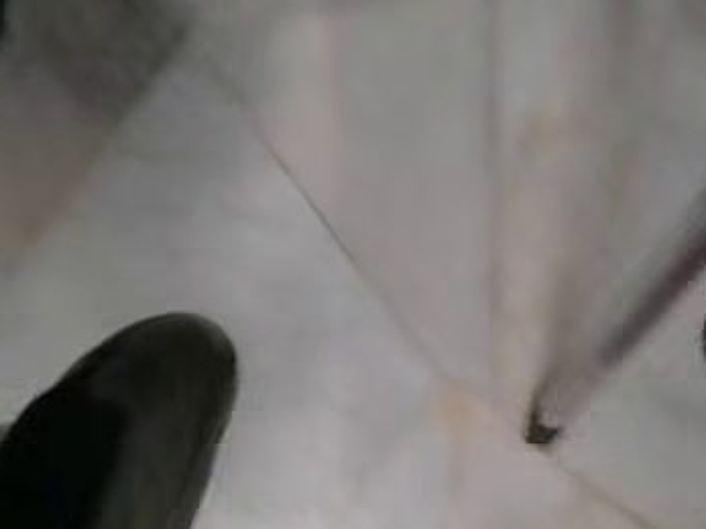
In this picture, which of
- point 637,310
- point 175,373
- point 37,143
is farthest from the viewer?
point 37,143

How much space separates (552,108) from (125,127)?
0.330 metres

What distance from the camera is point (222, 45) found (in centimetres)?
64.3

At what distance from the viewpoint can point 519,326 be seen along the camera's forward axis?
0.654m

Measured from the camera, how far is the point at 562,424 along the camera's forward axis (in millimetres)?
610

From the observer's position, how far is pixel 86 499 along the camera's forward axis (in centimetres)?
6.3

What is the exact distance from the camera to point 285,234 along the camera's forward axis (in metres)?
0.646

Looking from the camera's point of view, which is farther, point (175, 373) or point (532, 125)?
point (532, 125)

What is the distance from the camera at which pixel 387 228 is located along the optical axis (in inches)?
25.57

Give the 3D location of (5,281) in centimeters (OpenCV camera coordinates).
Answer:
(-26.5, 1.4, 63.4)

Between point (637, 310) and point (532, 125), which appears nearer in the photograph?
point (637, 310)

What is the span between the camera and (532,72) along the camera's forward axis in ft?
2.149

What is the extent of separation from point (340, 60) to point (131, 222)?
0.203 m

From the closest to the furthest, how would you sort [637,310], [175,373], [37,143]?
[175,373]
[637,310]
[37,143]

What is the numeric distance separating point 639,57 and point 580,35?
1.98 inches

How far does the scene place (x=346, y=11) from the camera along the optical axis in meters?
0.648

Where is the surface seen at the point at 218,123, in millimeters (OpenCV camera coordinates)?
(-102, -107, 643)

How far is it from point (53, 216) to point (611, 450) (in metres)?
0.477

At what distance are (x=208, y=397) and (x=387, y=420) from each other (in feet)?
1.859

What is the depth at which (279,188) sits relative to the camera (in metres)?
0.645

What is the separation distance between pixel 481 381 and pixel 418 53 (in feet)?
0.853

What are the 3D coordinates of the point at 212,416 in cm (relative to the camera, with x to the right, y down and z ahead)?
(-1.6, 1.8, 9.5)

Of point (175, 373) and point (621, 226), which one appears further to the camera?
point (621, 226)
